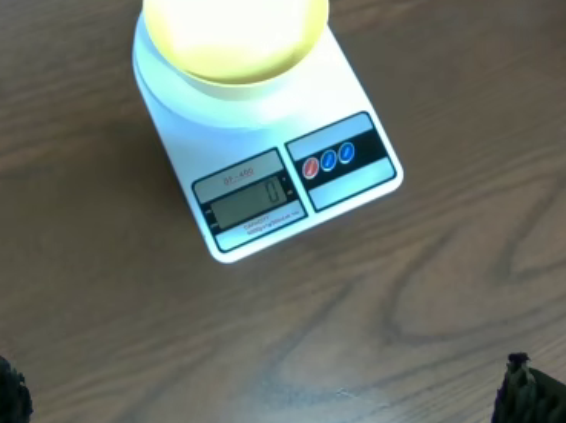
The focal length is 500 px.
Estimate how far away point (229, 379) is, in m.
0.34
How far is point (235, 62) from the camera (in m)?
0.35
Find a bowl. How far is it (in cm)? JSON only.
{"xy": [230, 13], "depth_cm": 36.0}
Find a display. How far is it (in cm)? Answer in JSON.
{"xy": [249, 193], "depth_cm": 35.3}
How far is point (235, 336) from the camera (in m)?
0.35
